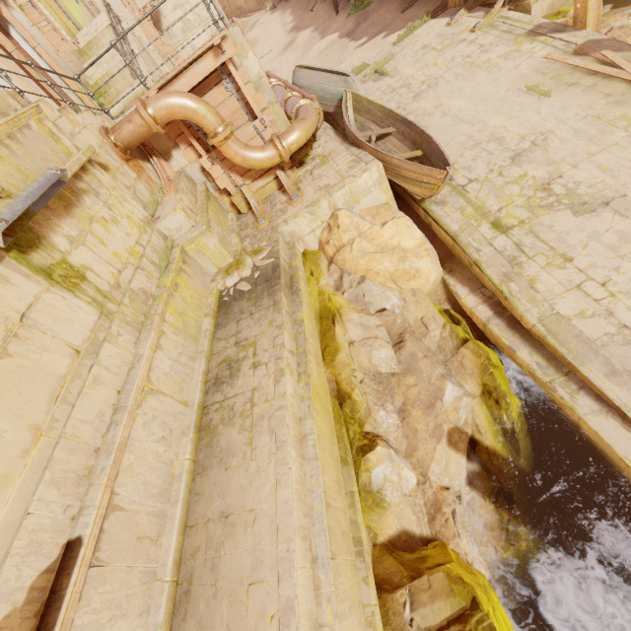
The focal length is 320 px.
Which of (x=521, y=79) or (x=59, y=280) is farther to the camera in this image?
(x=521, y=79)

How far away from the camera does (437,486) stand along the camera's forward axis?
5066 mm

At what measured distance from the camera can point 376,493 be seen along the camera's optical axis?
495cm

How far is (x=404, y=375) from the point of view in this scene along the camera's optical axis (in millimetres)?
5871

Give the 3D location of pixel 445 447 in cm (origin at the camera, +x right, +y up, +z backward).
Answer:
(215, -218, -522)

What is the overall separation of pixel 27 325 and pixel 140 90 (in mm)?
9501

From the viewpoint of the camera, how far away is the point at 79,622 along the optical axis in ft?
9.57

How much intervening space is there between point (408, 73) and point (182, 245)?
32.0 ft

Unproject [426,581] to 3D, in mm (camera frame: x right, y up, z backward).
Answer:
(1428, -3421, -4062)

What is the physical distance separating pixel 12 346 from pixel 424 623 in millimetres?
5812

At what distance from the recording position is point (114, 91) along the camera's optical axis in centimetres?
1160

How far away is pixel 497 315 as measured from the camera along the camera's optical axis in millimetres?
6285

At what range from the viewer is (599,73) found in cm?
747

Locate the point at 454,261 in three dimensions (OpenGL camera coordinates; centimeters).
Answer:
(328, 127, -746)

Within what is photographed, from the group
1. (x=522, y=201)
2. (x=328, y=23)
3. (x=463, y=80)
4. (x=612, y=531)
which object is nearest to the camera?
(x=612, y=531)

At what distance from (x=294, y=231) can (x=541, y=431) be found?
656 centimetres

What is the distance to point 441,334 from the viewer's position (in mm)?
6562

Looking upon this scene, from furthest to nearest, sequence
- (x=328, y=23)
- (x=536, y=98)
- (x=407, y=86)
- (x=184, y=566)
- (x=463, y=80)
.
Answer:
1. (x=328, y=23)
2. (x=407, y=86)
3. (x=463, y=80)
4. (x=536, y=98)
5. (x=184, y=566)

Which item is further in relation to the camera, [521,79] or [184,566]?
[521,79]

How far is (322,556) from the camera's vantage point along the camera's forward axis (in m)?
3.54

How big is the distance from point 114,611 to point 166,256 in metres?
5.35

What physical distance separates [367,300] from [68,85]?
12751 mm

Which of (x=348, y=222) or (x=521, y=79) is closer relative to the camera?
(x=348, y=222)
